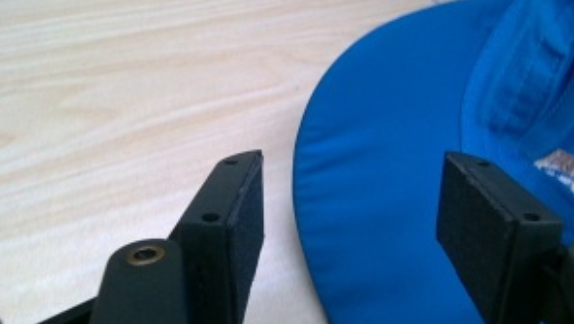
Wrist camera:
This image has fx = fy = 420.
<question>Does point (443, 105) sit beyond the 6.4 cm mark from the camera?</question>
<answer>Yes</answer>
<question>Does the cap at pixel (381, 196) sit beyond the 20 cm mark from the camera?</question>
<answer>No</answer>
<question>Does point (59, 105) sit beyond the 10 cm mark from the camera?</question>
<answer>Yes</answer>
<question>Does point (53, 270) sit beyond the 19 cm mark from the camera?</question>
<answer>No</answer>
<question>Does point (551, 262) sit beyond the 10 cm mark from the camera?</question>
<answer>No</answer>
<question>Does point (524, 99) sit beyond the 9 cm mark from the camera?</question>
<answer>Yes</answer>
